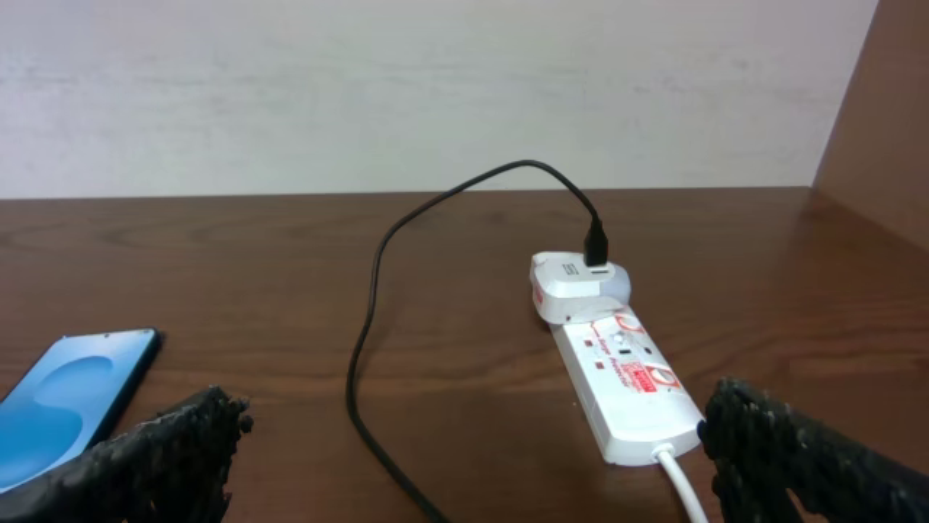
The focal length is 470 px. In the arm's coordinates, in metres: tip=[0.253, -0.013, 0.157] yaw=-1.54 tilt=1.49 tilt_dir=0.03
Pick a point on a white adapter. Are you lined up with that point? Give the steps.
White adapter: at (576, 284)
Where the gripper would land if lowered vertically: below the picture
Error right in the picture ≈ 0.083 m
Error up in the picture ≈ 0.226 m
Picture right, in the arm's axes = (cos(yaw), sin(yaw)) = (cos(-1.54), sin(-1.54)) = (0.031, -1.000)
Picture up, in the arm's axes = (-sin(yaw), cos(yaw)) = (1.000, 0.031)
Move = error right × picture right + error up × picture up = 0.083 × (0.031, -1.000) + 0.226 × (1.000, 0.031) = (0.229, -0.076) m
New position = tip + move = (0.253, -0.013) + (0.229, -0.076) = (0.482, -0.089) m
Distance to move = √(0.229² + (-0.076)²) = 0.241 m
Lined up (within 0.02 m)? 0.241 ≥ 0.02, so no
